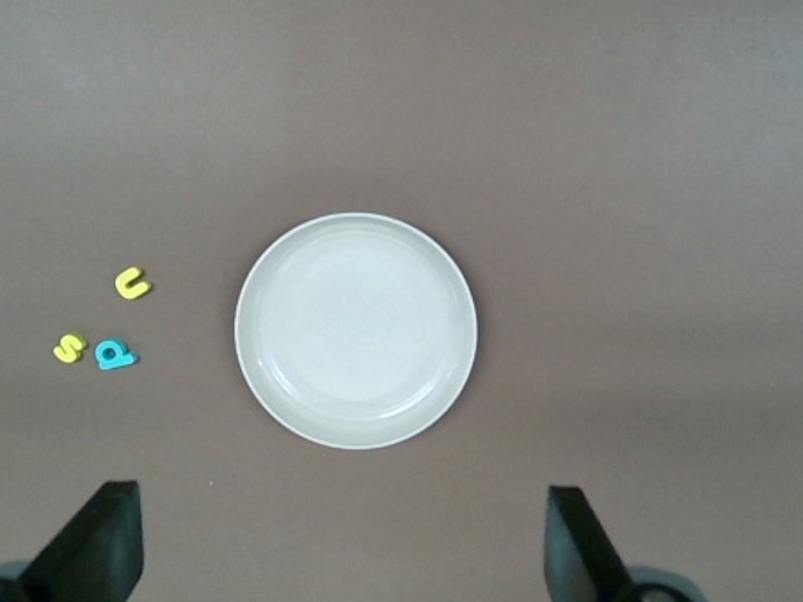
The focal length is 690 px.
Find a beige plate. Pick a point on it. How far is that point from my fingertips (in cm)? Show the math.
Where the fingertips would meet: at (349, 501), depth ≈ 16.4 cm
Beige plate: at (354, 331), depth ≈ 57.9 cm
Forward = object depth - fingertip depth = 57.9 - 16.4 = 41.5 cm
Right of the fingertips ≈ -2.3 cm
Down from the fingertips ≈ 0.7 cm
Total distance = sqrt(forward^2 + right^2 + down^2) = sqrt(41.5^2 + (-2.3)^2 + 0.7^2) = 41.6 cm
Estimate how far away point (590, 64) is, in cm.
55.5
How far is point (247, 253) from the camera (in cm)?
57.9
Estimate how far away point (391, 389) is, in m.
0.583
